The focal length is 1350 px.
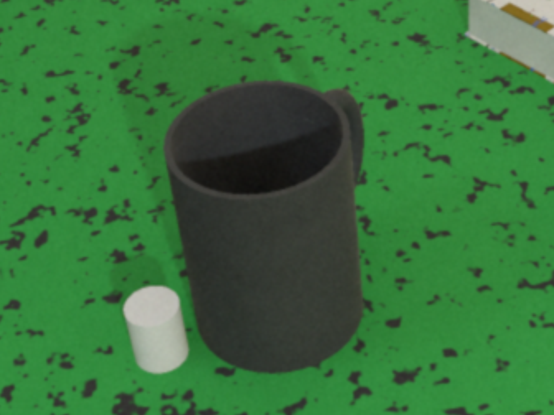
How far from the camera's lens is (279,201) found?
539mm

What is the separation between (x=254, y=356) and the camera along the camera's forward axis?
0.601 metres

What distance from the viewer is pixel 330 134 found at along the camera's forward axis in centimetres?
59.0

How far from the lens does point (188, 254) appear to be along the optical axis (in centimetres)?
58.4

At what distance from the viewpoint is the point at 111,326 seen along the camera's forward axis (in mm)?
638

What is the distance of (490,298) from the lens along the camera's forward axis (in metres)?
0.627

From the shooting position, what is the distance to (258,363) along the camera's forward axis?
23.77 inches

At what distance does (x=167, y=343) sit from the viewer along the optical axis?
60.3cm
